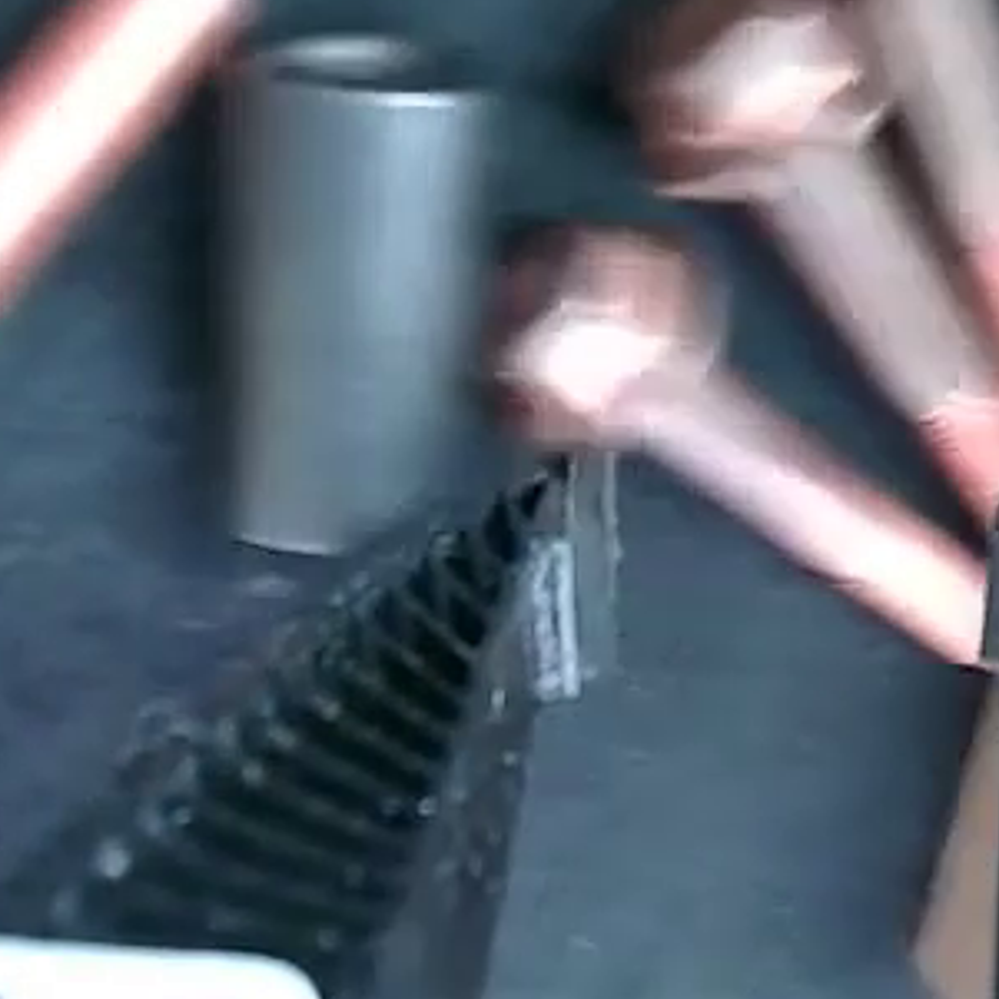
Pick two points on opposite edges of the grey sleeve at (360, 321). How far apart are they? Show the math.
True size ≈ 5.0 cm
Opposite edges: (360, 38), (360, 542)
Size in the image = 542 - 38 = 504 px
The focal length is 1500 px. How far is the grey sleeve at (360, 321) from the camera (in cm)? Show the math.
Depth = focal length × true size / size in the image = 1500 × 5.0 / 504 = 14.9 cm
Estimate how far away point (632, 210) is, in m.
0.161
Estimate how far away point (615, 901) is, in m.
0.204
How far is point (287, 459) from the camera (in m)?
0.148
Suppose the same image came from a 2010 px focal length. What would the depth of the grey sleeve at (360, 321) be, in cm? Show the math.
Depth = focal length × true size / size in the image = 2010 × 5.0 / 504 = 19.9 cm
